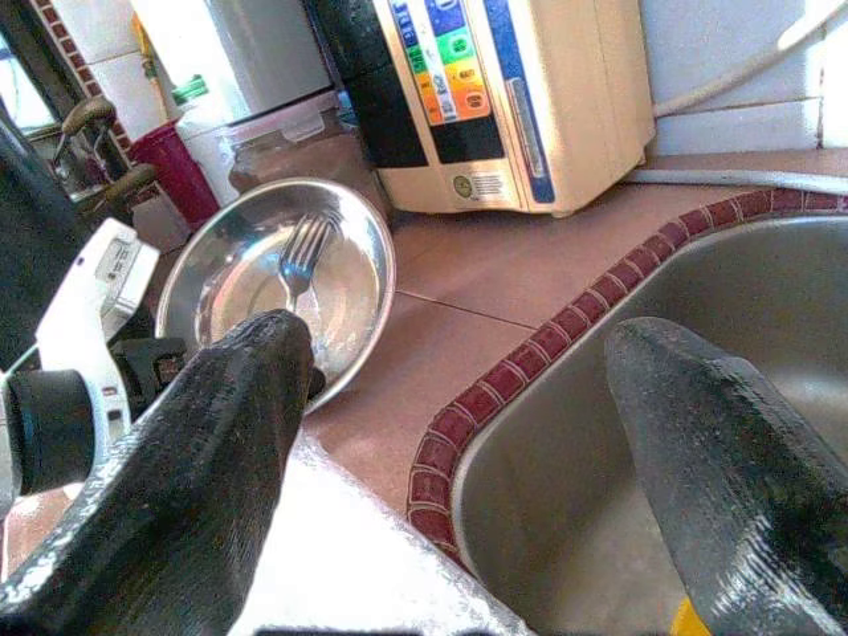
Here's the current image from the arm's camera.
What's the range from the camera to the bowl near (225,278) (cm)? 36.0 cm.
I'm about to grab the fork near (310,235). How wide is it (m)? 0.025 m.
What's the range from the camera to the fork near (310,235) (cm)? 35.5 cm.
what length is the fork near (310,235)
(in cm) 5.4 cm.
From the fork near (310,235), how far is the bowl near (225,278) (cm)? 6.6 cm.
